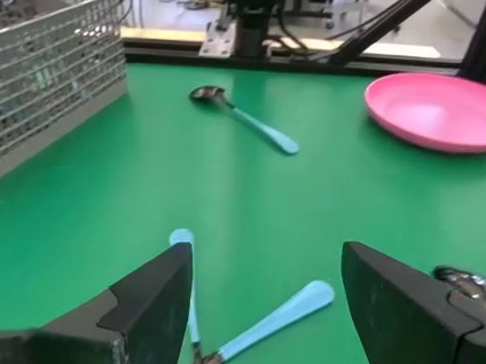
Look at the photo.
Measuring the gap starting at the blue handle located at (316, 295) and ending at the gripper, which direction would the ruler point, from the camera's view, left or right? left
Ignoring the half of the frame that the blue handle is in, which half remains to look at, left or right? left
